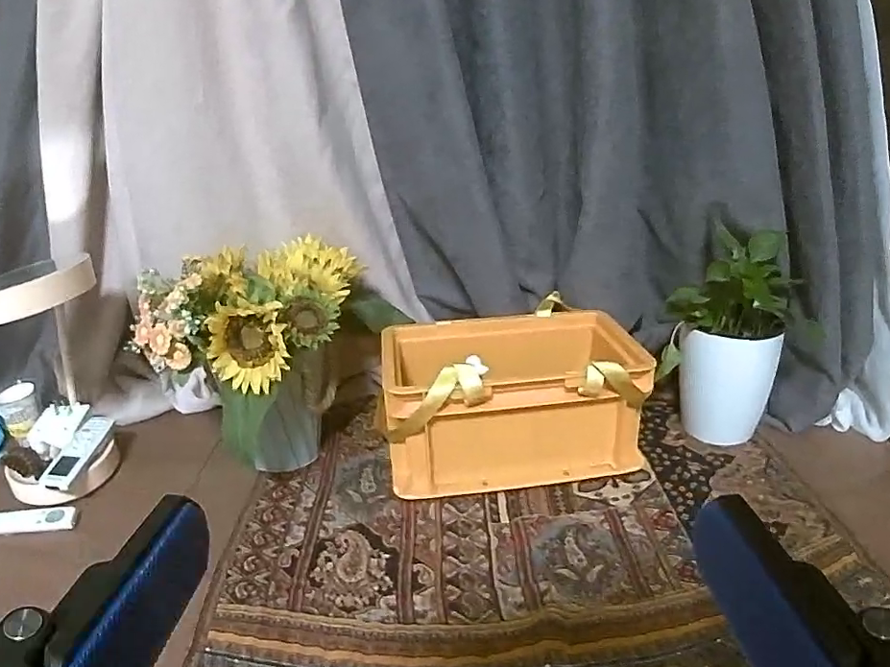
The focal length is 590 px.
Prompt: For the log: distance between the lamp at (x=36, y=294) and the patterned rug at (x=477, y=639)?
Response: 0.588 meters.

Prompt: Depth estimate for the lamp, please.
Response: 0.550 meters.

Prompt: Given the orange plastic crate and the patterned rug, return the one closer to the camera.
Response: The patterned rug.

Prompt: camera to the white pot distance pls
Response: 0.654 meters.

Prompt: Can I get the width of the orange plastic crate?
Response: 0.299 meters.

